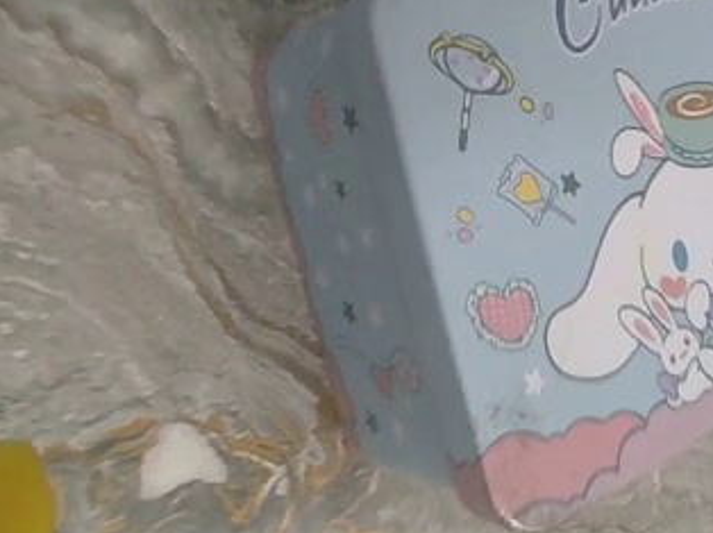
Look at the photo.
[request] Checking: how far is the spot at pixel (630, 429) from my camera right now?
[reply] roughly 212 mm
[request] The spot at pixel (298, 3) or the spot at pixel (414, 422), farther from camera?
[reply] the spot at pixel (298, 3)
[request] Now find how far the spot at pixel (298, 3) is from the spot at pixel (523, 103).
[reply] roughly 88 mm
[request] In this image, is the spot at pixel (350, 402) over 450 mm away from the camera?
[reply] no
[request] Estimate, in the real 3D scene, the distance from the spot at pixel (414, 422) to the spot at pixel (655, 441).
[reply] roughly 59 mm
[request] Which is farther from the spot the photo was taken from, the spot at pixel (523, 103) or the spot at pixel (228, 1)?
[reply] the spot at pixel (228, 1)
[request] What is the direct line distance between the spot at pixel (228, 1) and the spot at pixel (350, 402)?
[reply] roughly 115 mm
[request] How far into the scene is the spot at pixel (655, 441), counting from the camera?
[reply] roughly 216 mm
